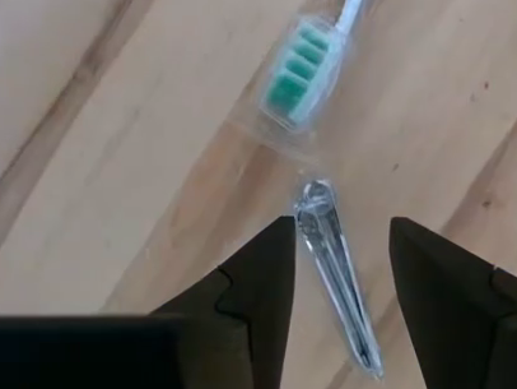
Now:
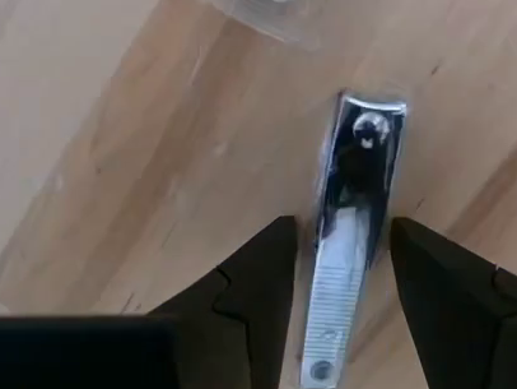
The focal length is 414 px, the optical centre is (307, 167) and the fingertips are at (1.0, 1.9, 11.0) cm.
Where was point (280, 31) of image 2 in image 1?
[294, 150]
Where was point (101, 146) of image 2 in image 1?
[176, 227]
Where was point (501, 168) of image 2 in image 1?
[445, 227]
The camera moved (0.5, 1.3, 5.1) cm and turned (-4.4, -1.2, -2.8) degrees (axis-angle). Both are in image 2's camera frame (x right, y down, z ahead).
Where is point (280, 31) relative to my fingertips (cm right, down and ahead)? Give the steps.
In image 1: (294, 150)
Lens distortion: small
Corrected for the turn = (294, 150) rotated by (4.4, 1.2, 2.8) degrees = (304, 118)
Parallax in y = 118 - 31 = 87 px
Pixels from centre = 118 - 167 = -49 px
Depth = (focal length * move down - pixels from centre * move ahead) / parallax = (414 * 1.3 - (-49) * 5.1) / 87 = (538.2 - (-249.9)) / 87 = 788.1 / 87 = 9.1 cm
Right of the camera = (x - centre x) * depth / focal length = (280 - 307) * 9.1 / 414 = -0.6 cm
Down from the camera = (y - centre y) * depth / focal length = (31 - 167) * 9.1 / 414 = -3.0 cm
From the fingertips = (right, down, depth) - fingertips = (-0.6, -3.0, 9.1) - (1.0, 1.9, 11.0) = (-1.6, -4.9, -1.9) cm
Would the fingertips close on that exact spot? no
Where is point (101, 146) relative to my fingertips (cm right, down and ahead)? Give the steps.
In image 1: (176, 227)
Lens distortion: small
Corrected for the turn = (176, 227) rotated by (4.4, 1.2, 2.8) degrees = (184, 188)
Parallax in x = 184 - 101 = 83 px
Pixels from centre = 184 - 307 = -123 px
Depth = (focal length * move right - pixels from centre * move ahead) / parallax = (414 * 0.5 - (-123) * 5.1) / 83 = (207 - (-627.3)) / 83 = 834.3 / 83 = 10.1 cm
Right of the camera = (x - centre x) * depth / focal length = (101 - 307) * 10.1 / 414 = -5.0 cm
Down from the camera = (y - centre y) * depth / focal length = (146 - 167) * 10.1 / 414 = -0.5 cm
From the fingertips = (right, down, depth) - fingertips = (-5.0, -0.5, 10.1) - (1.0, 1.9, 11.0) = (-6.0, -2.4, -0.9) cm
Would the fingertips close on that exact spot? no
